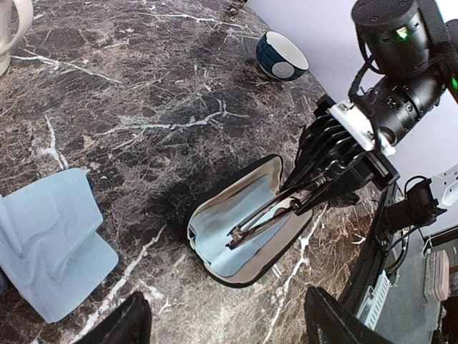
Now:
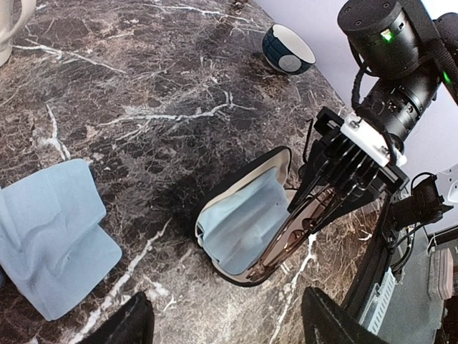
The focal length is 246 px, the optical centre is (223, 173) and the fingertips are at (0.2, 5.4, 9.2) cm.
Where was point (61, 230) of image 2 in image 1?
[61, 237]
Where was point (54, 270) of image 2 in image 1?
[53, 275]
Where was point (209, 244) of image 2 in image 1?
[201, 247]
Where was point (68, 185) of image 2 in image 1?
[66, 194]
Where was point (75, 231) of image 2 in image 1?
[73, 238]
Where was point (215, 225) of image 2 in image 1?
[207, 229]
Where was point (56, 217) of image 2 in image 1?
[55, 224]
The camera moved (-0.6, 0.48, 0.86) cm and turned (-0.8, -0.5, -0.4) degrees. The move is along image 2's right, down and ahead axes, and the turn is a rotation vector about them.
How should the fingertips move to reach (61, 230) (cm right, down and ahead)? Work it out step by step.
Same point in image 1: (61, 237)
Lens distortion: too large to triangulate
Depth ≈ 16.4 cm
Right of the camera ≈ -12.9 cm
Down from the camera ≈ 4.6 cm
Offset = (right, down, depth) − fingertips = (-12.9, 4.6, 16.4) − (0.2, 5.4, 9.2) = (-13.1, -0.8, 7.2) cm
Would closing now pinch that exact spot? no
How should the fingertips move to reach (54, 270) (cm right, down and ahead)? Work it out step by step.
Same point in image 1: (53, 275)
Lens distortion: too large to triangulate
Depth ≈ 15.2 cm
Right of the camera ≈ -13.4 cm
Down from the camera ≈ 7.7 cm
Offset = (right, down, depth) − fingertips = (-13.4, 7.7, 15.2) − (0.2, 5.4, 9.2) = (-13.6, 2.3, 6.0) cm
Would closing now pinch that exact spot? no
